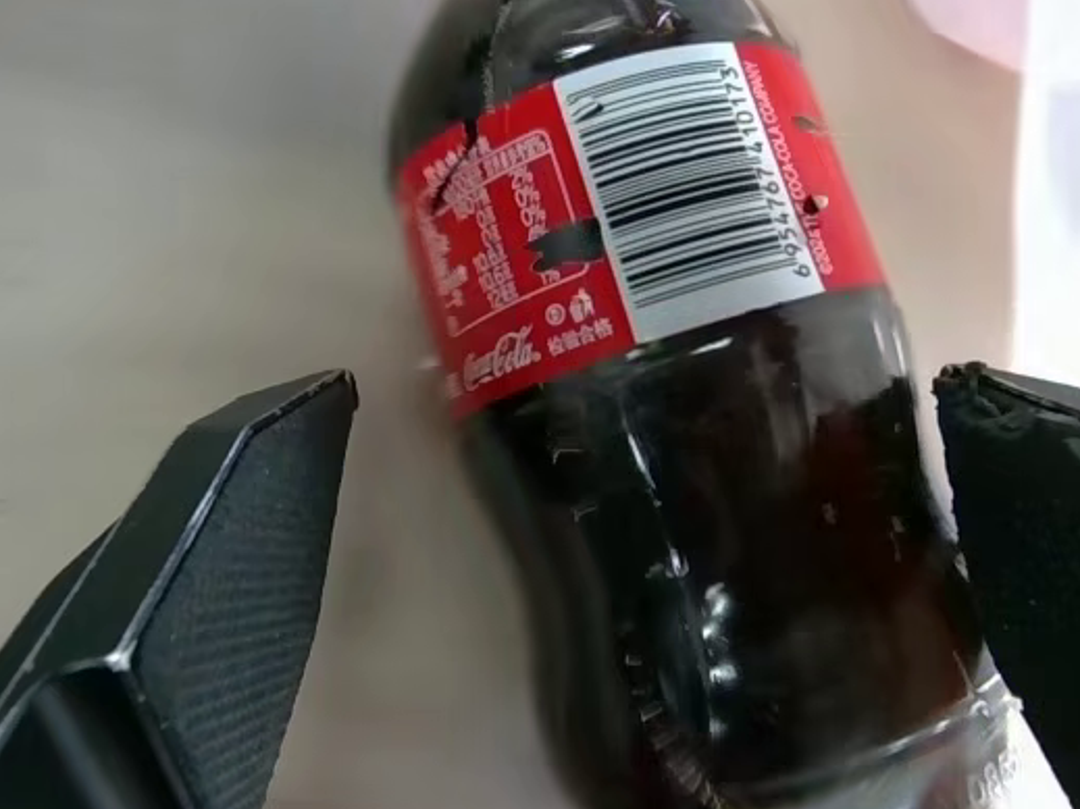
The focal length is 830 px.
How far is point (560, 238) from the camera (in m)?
0.086
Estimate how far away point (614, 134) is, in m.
0.085
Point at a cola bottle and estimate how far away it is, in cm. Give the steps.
Pixel: (664, 312)
Opposite edges: (447, 396), (880, 276)
Apparent size = sqrt((880 - 447)**2 + (396 - 276)**2) = 449 px
Actual size ~ 4.8 cm
Distance from the camera = focal length * actual size / apparent size = 830 * 4.8 / 449 = 8.9 cm
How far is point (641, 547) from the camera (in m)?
0.079
